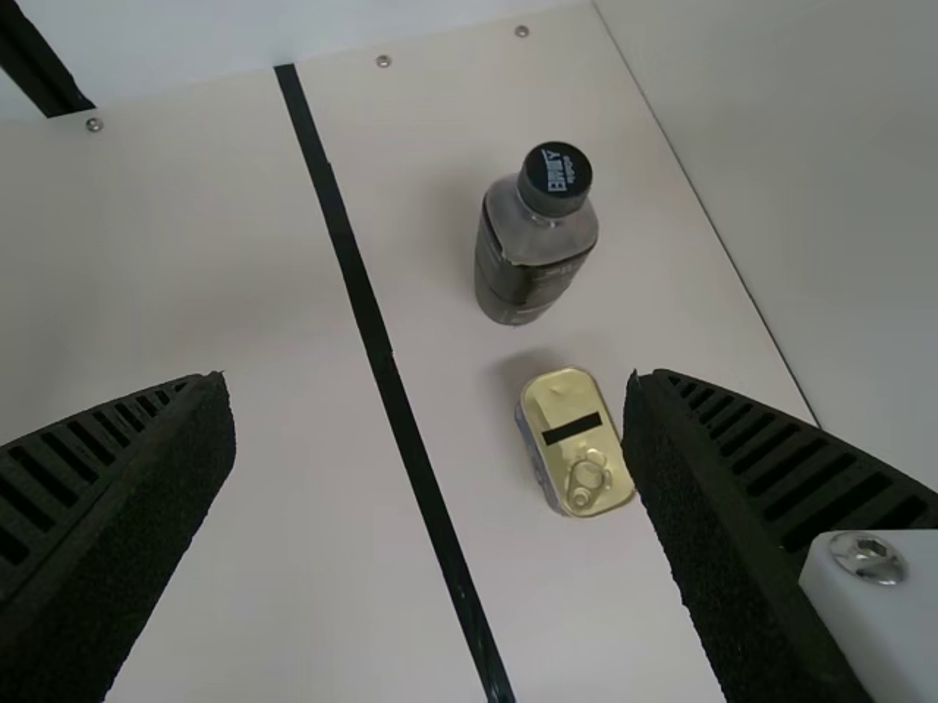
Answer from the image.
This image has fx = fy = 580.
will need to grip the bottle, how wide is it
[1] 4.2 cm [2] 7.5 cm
2
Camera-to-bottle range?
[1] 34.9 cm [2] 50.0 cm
1
